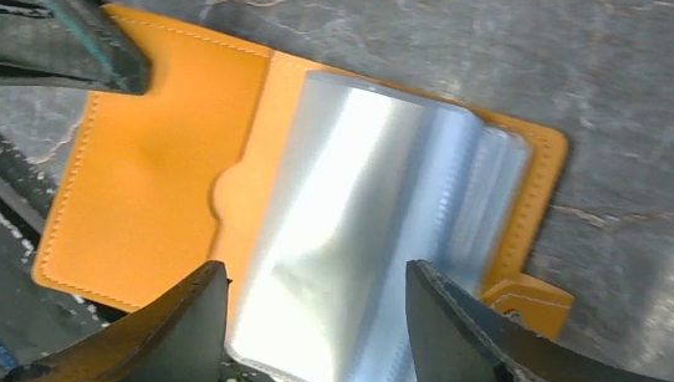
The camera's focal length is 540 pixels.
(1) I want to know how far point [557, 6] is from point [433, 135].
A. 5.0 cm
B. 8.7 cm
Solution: A.
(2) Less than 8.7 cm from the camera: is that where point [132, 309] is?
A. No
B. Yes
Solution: A.
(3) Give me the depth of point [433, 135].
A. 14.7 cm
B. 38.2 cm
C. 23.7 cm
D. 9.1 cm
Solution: A.
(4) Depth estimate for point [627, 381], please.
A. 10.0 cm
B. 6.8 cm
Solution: B.
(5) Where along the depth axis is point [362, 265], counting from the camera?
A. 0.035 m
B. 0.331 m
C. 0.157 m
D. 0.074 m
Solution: C.
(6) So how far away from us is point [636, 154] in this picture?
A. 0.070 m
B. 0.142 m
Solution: B.
